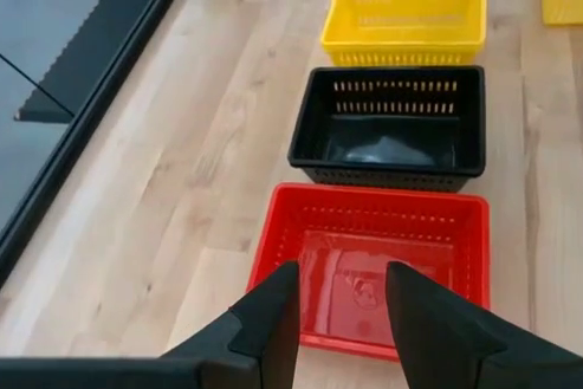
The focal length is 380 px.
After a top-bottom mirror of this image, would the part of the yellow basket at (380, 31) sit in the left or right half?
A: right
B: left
A
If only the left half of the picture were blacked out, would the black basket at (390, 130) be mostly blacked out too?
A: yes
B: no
B
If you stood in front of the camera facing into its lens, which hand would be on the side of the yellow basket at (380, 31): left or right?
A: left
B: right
A
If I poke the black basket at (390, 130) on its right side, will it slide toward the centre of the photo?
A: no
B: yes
B
